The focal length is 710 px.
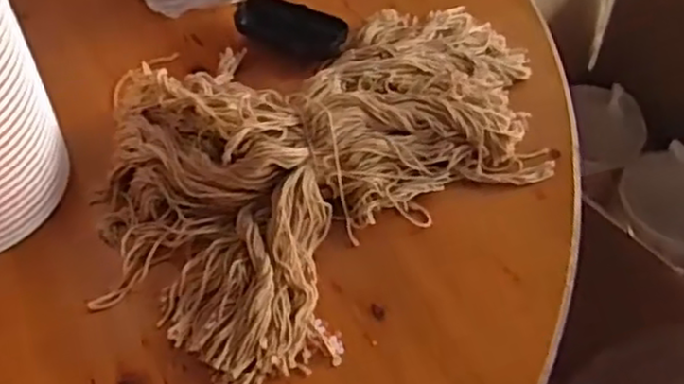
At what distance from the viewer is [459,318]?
535 mm

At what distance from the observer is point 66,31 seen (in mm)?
732

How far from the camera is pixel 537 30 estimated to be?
2.461 ft

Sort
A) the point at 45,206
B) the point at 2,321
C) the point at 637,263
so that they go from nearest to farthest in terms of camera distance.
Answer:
1. the point at 2,321
2. the point at 45,206
3. the point at 637,263

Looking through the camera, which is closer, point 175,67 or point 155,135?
point 155,135

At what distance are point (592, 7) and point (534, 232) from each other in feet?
2.097

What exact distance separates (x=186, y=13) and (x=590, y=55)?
681mm

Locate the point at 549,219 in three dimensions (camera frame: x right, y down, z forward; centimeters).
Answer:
(17.1, 2.3, 58.1)

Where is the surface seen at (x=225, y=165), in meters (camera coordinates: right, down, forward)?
(-0.089, -0.020, 0.550)

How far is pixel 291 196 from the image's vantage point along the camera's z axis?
55.0 cm

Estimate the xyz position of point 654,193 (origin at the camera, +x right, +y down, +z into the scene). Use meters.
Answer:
(0.442, 0.002, 0.989)

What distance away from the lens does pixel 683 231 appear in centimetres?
100.0

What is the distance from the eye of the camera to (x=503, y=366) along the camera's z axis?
509mm

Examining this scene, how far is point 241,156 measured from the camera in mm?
558

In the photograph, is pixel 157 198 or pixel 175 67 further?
pixel 175 67

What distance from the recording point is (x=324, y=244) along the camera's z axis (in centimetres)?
56.5

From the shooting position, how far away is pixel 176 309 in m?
0.525

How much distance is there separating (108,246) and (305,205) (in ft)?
0.511

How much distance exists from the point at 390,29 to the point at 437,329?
31.5 cm

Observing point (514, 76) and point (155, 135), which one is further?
point (514, 76)

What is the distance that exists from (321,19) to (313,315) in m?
0.312

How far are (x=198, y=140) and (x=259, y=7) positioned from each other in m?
0.194

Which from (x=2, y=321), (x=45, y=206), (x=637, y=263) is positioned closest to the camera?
(x=2, y=321)
